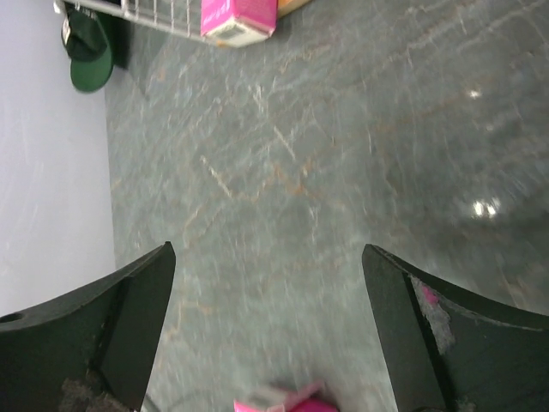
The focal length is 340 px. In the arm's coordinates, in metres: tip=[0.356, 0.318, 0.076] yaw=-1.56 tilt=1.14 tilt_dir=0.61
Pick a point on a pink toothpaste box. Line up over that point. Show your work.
Pink toothpaste box: pixel (238, 23)
Spot straight below the gripper: (355, 241)
Gap right in the image ≈ -0.045 m
Gap up in the image ≈ 0.125 m
Image right, in the arm's axes = (cos(yaw), sin(yaw)) = (cos(-1.56), sin(-1.56)) = (0.011, -1.000)
Image up, in the arm's axes = (-sin(yaw), cos(yaw)) = (1.000, 0.011)
Move = gap right × image right + gap up × image up = -0.045 × (0.011, -1.000) + 0.125 × (1.000, 0.011) = (0.125, 0.046) m
Goal = tip + move = (0.356, 0.318) + (0.125, 0.046) = (0.481, 0.364) m
Distance to move = √(0.125² + 0.046²) = 0.133 m
Already lined up (within 0.02 m)? 0.133 ≥ 0.02, so no
